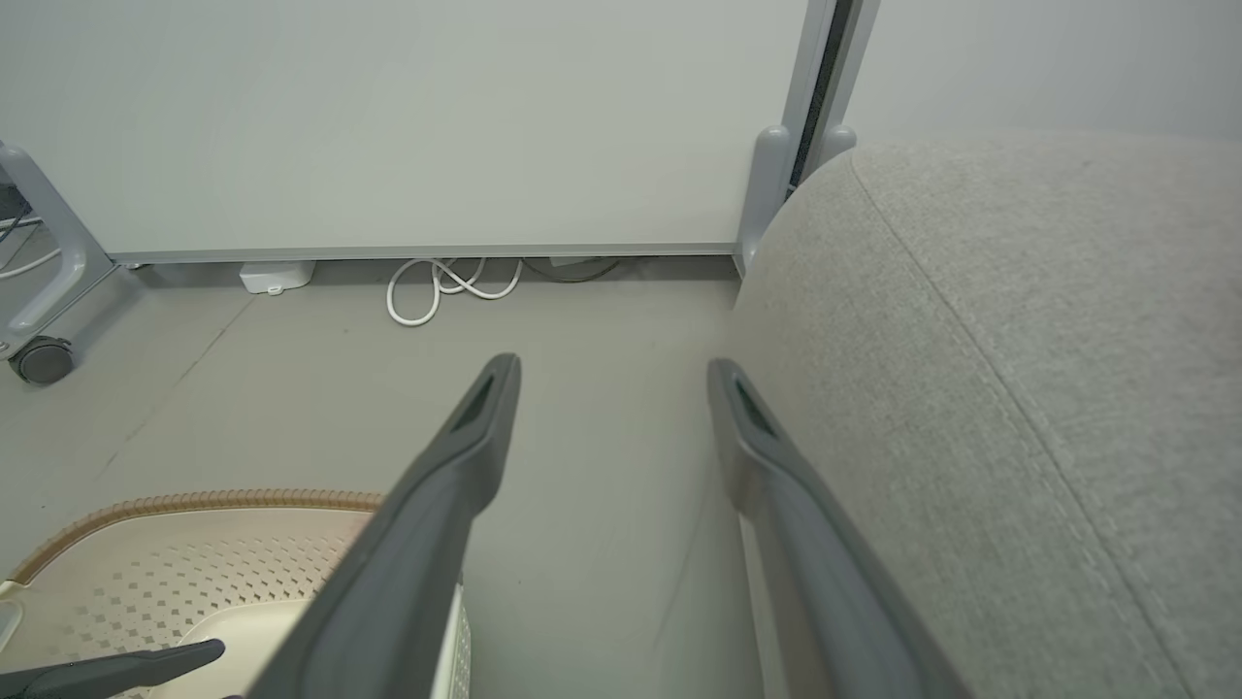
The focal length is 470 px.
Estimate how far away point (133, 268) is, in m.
0.759
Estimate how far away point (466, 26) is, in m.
0.481
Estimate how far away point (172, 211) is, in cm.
61.7
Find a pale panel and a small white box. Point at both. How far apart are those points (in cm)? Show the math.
Pale panel: pixel (408, 116), depth ≈ 54.4 cm
Small white box: pixel (277, 277), depth ≈ 70.9 cm
Offset across the image ≈ 31.9 cm
Depth offset = 70.9 − 54.4 = 16.5 cm
Straight-line distance = √(offset across the image² + depth offset²) = √(31.9² + 16.5²) = 35.9 cm
